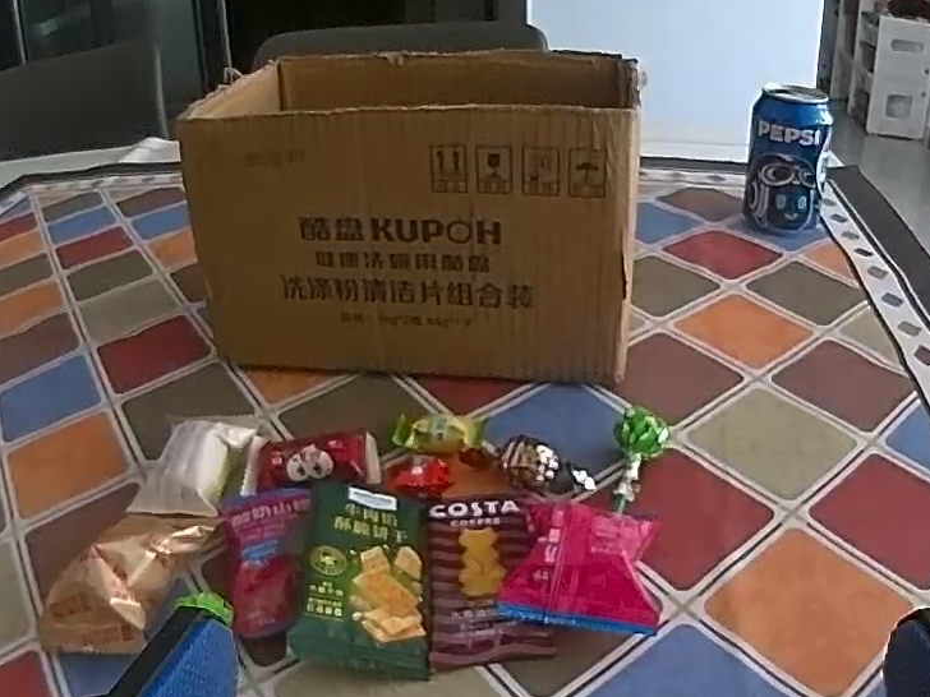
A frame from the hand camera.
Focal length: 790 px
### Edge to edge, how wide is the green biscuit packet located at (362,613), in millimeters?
45

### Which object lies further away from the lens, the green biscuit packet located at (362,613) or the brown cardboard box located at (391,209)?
brown cardboard box

